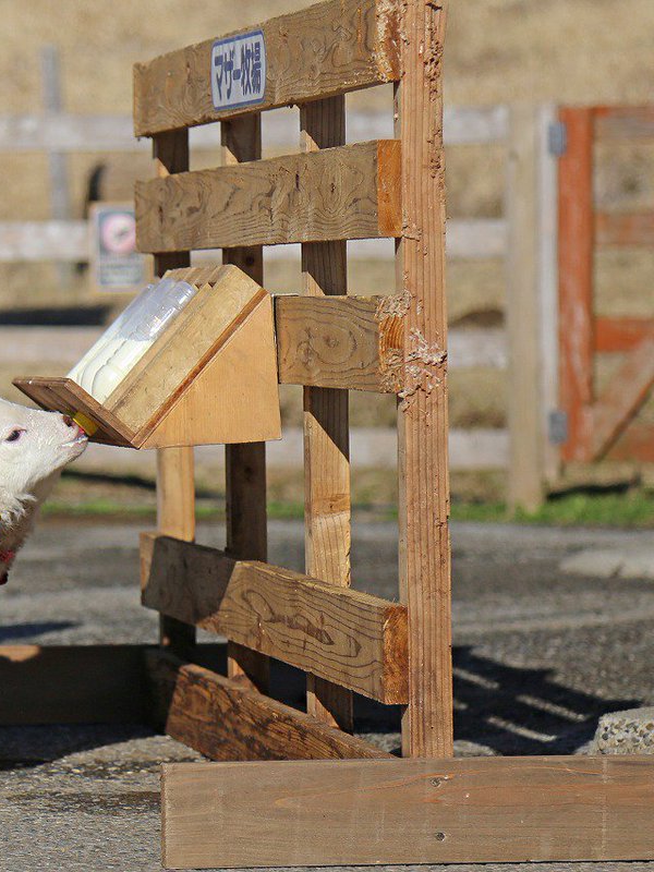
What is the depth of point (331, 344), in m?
9.500
